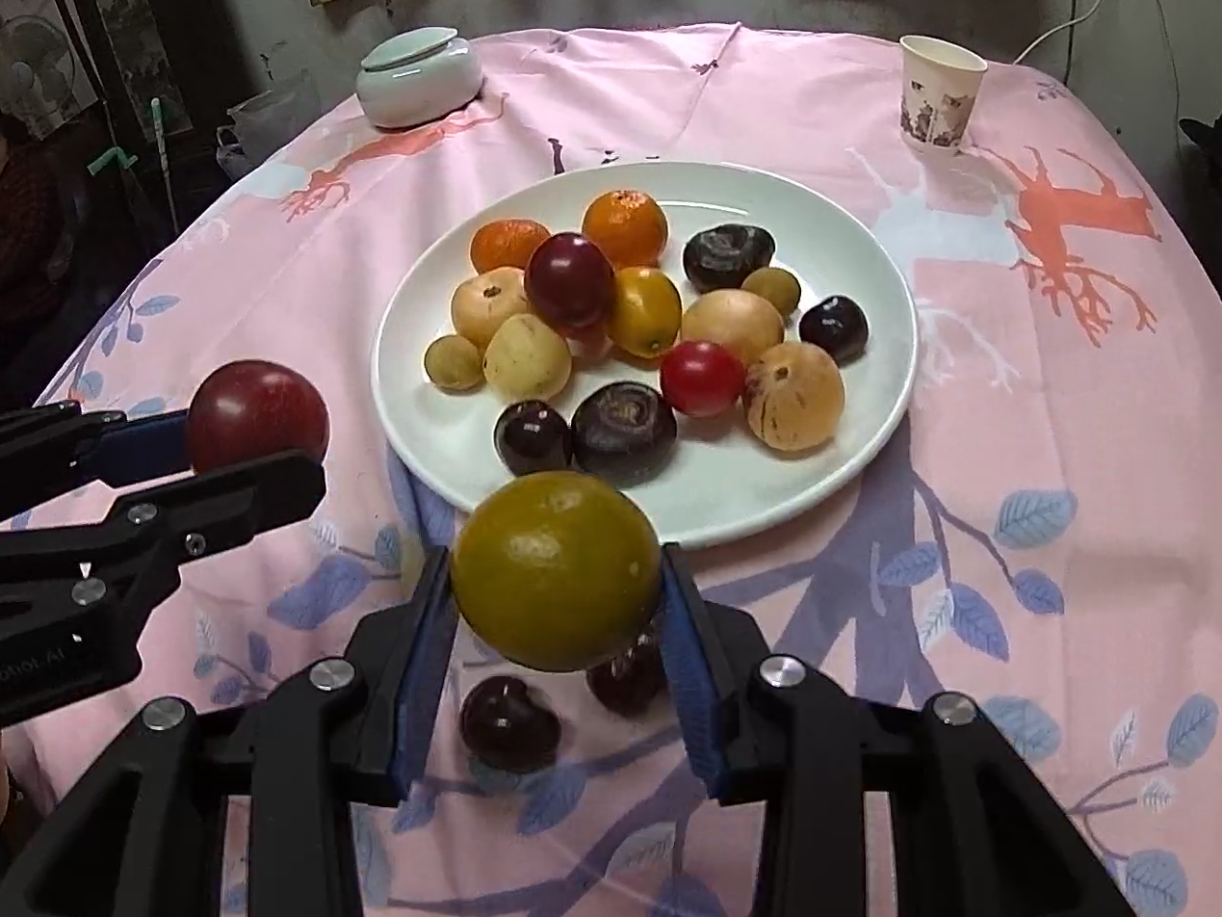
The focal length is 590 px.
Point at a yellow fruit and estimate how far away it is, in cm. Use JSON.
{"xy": [554, 563], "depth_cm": 9.7}
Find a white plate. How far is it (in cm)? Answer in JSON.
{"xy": [724, 488], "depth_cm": 22.3}
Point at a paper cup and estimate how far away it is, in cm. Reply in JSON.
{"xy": [944, 75], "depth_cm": 30.8}
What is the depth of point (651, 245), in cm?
30.0
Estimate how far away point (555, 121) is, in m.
0.479
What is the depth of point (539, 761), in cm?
16.8
